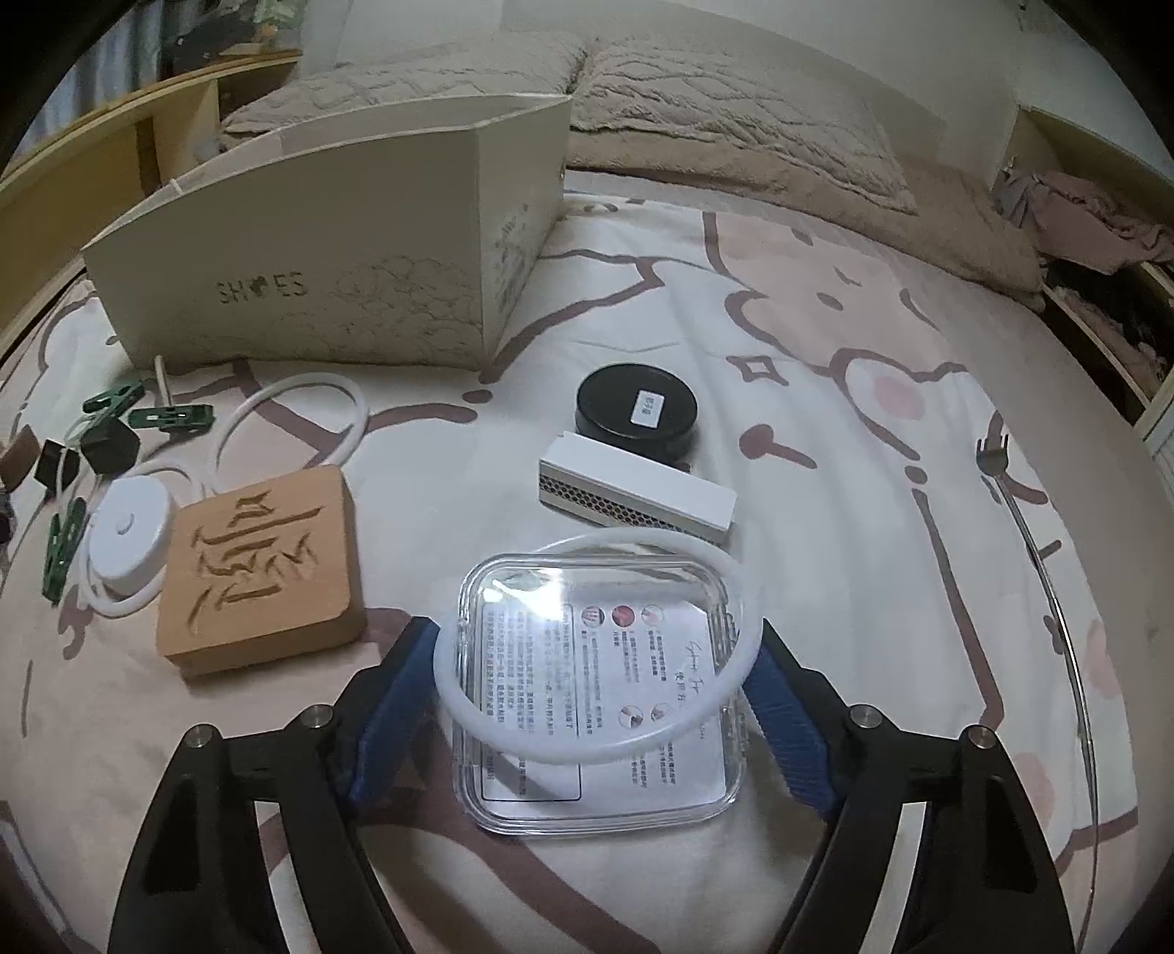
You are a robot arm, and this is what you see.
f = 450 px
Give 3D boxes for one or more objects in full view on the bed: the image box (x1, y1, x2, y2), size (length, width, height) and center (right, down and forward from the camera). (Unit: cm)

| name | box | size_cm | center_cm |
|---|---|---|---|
| white rectangular box | [539, 432, 737, 545] | [6.2, 1.9, 1.7] | [1.5, 0.7, 14.7] |

